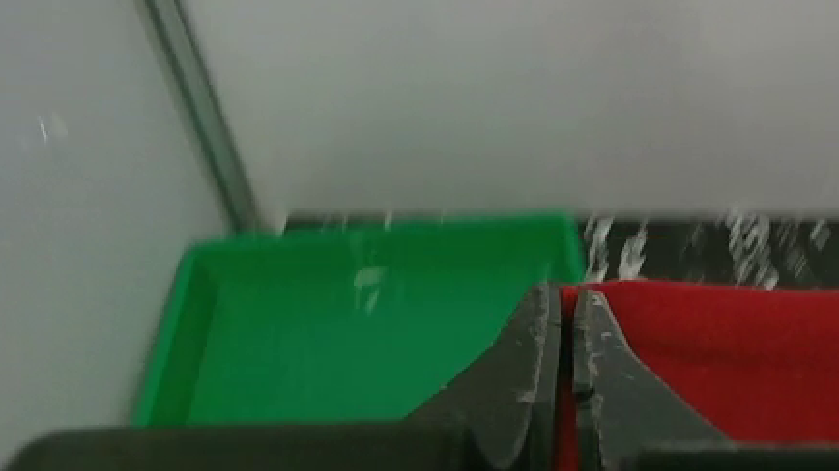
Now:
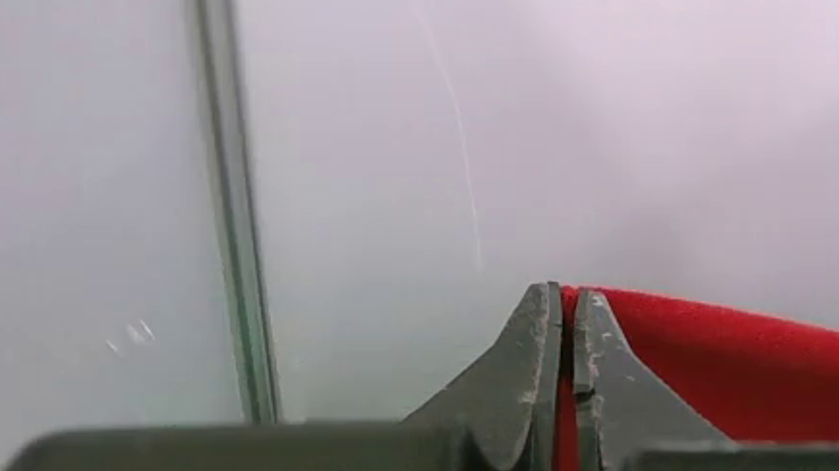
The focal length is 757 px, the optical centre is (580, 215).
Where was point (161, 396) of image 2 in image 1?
[100, 199]
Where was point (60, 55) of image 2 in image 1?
out of view
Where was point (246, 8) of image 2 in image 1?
out of view
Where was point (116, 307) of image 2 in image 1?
[8, 104]
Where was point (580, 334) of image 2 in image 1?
on the gripper
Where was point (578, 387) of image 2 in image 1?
on the gripper
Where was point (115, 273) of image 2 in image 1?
out of view
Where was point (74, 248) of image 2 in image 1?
out of view
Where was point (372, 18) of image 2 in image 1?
out of view
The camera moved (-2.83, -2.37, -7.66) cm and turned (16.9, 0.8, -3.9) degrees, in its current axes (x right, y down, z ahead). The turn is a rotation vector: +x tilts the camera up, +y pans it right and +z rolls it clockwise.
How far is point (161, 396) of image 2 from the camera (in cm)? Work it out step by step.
In image 1: (100, 199)
Lens distortion: small
Corrected for the turn = (100, 199) rotated by (-16.9, -0.8, 3.9) degrees = (64, 393)
Shift in x = 64 - 161 = -97 px
Pixels from centre = 64 - 580 = -516 px
Depth = (focal length * move right - pixels from centre * move ahead) / shift = (757 * (-2.83) - (-516) * (-7.66)) / (-97) = (-2142.31 - 3952.56) / (-97) = -6094.87 / (-97) = 62.8 cm
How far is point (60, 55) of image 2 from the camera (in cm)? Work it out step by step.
In image 1: out of view, so can't triangulate
Depth ~ 46.1 cm
